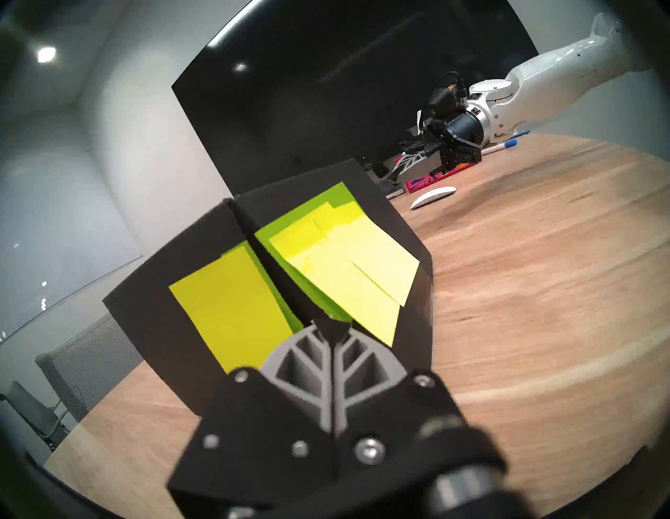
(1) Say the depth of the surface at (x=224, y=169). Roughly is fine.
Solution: 143 centimetres
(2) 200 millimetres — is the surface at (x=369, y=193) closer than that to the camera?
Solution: no
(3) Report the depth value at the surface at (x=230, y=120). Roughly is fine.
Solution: 129 centimetres
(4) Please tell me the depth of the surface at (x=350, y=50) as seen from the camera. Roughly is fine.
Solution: 99 centimetres
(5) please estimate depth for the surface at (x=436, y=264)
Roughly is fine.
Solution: 30 centimetres
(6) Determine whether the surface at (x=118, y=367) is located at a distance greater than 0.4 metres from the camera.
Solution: yes
